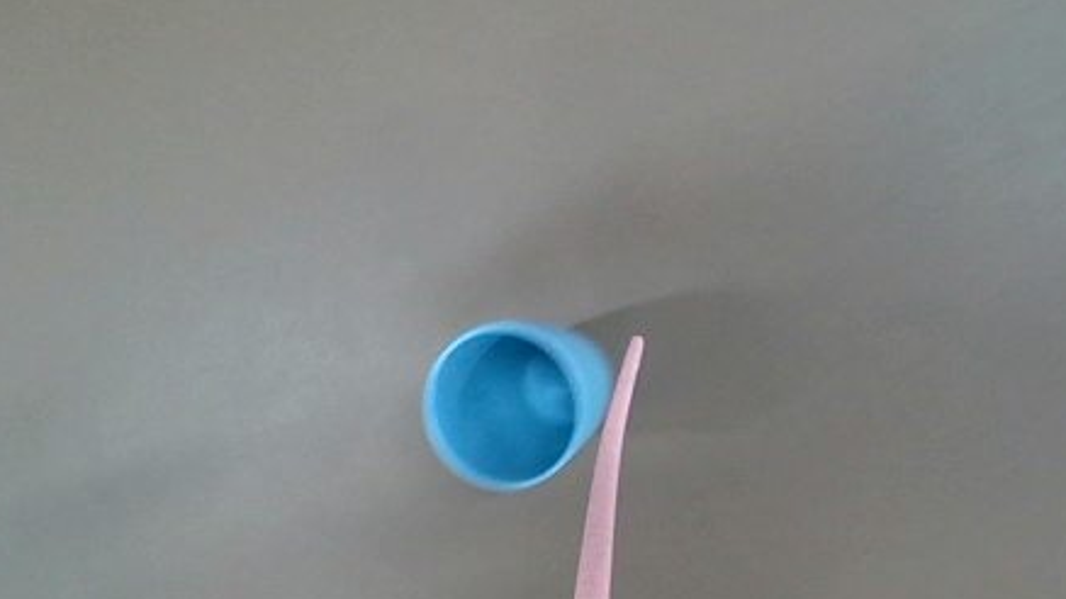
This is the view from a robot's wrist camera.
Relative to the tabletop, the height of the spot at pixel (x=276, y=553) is zero centimetres.
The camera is fifty-one centimetres above the tabletop.
